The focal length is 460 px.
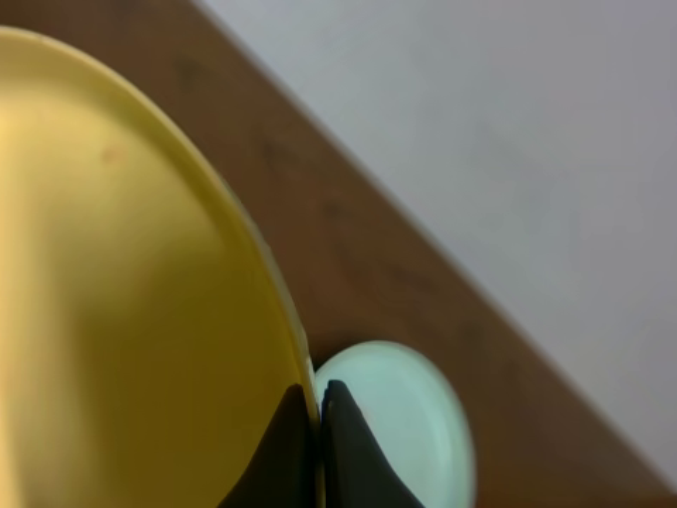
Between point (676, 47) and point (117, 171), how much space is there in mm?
470

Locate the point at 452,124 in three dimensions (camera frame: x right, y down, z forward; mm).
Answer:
(119, -137, 494)

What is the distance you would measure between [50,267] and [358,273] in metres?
0.381

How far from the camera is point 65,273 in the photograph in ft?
0.379

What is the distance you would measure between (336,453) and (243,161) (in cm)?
39.9

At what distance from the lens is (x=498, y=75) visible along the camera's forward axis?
450 millimetres

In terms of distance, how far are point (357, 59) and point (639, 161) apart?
0.972ft

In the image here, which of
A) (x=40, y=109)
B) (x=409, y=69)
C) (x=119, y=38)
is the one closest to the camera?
(x=40, y=109)

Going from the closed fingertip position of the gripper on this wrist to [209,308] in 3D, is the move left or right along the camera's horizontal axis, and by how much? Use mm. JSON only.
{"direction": "left", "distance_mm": 23}

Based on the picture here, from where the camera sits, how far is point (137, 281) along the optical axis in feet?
0.360

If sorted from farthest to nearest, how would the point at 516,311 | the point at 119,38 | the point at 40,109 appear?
the point at 516,311 → the point at 119,38 → the point at 40,109

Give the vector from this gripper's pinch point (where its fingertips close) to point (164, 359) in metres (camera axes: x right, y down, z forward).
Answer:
(-0.035, -0.009, 0.014)

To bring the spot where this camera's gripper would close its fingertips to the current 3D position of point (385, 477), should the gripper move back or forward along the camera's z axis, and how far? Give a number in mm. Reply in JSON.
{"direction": "back", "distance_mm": 35}

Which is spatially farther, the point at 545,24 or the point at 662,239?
the point at 662,239

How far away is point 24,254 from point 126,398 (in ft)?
0.158

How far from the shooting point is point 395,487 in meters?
0.058

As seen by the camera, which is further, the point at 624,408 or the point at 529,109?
the point at 624,408

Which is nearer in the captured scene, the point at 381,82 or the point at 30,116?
the point at 30,116

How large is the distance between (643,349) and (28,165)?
70.5 cm

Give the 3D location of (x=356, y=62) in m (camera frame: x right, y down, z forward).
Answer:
(0.018, -0.201, 0.481)

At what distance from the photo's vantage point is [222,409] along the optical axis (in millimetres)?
104

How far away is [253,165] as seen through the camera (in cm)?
44.3

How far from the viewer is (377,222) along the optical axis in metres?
0.545

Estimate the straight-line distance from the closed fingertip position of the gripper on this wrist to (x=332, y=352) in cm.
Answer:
32.4

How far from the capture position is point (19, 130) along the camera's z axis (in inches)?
4.31

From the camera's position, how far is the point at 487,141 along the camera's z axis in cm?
49.5

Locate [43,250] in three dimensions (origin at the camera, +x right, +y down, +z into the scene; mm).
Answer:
(-79, -1, 116)
